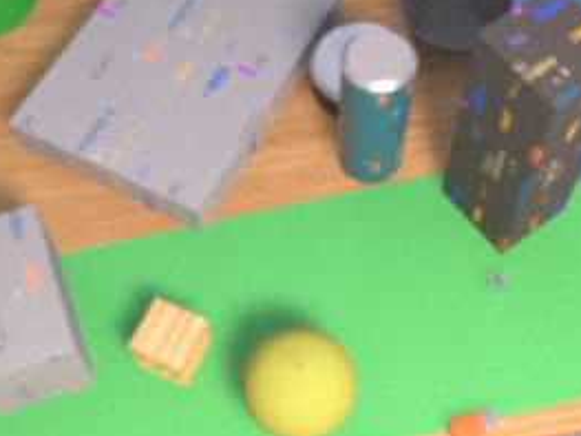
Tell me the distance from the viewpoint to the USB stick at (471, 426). Its depth is about 68 centimetres.
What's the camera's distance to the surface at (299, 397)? It's about 63 centimetres away.
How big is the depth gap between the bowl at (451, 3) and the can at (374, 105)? About 18 centimetres further away.
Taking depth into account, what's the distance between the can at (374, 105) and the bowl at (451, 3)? The distance is about 23 centimetres.
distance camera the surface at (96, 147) I'd say 77 centimetres.
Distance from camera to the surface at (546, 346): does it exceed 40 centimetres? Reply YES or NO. YES
